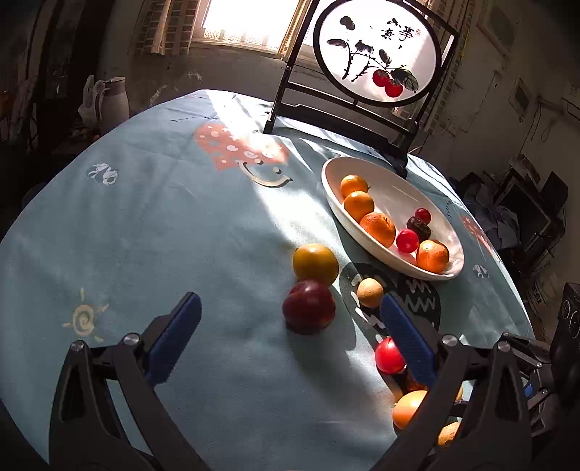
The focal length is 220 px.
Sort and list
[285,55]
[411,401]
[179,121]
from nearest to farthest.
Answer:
[411,401]
[179,121]
[285,55]

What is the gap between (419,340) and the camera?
0.069m

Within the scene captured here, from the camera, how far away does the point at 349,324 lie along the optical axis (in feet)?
0.577

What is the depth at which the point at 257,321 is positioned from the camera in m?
0.154

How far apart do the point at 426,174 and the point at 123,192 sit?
0.765 meters

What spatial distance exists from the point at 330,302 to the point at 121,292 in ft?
0.517

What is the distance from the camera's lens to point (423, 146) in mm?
1067

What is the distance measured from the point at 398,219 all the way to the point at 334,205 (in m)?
0.146

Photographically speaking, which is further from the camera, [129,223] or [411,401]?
[129,223]

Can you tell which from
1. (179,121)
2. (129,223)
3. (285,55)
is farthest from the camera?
(285,55)

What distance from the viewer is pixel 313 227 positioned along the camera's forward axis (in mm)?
248

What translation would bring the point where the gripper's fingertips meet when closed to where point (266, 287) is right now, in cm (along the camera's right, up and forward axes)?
(-1.9, -1.3, 4.7)

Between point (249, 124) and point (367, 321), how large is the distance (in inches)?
16.22

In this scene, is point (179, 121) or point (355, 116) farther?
point (355, 116)

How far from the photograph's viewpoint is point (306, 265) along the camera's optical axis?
0.177 m

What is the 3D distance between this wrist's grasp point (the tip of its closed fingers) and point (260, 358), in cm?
5.8

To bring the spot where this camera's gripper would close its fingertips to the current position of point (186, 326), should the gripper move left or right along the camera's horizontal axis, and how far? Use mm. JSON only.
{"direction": "left", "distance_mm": 48}

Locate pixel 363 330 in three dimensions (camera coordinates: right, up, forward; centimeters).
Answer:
(6.5, -8.9, 17.4)

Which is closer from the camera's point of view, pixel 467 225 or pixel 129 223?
pixel 129 223

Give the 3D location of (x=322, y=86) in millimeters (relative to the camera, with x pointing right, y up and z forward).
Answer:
(157, 704, 925)

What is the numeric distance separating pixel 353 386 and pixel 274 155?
322mm

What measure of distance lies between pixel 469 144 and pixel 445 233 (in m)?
1.285

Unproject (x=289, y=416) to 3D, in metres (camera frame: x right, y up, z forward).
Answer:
(0.000, -0.122, 0.108)

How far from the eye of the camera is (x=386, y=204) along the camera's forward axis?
1.123ft

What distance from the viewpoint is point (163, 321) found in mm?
77

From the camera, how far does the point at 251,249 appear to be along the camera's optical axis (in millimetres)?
199

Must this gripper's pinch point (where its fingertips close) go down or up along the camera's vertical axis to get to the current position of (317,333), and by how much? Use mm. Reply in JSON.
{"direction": "down", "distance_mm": 47}
